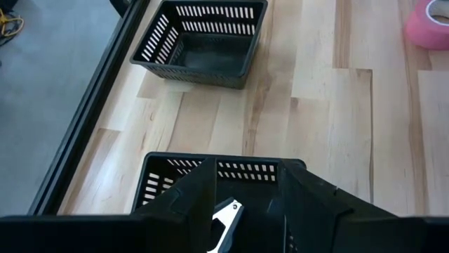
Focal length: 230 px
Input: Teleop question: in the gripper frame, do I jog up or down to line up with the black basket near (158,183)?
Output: Down.
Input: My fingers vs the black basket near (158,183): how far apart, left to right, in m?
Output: Left by 0.082 metres.
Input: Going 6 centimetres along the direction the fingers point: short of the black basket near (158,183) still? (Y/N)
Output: Y.
